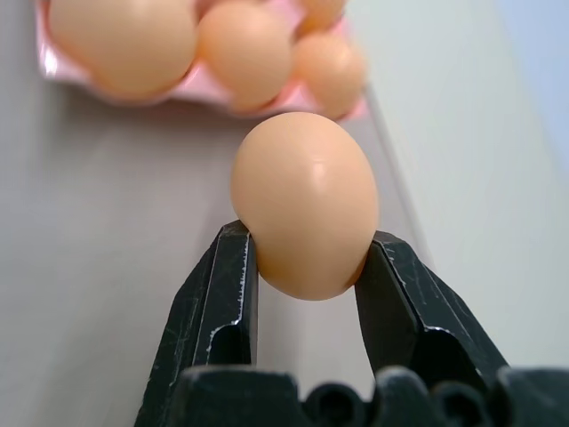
depth of pixel x=52, y=72
Measure in centimeters. Round it. Format: JSON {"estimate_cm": 11}
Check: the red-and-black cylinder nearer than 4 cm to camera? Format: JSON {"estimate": null}
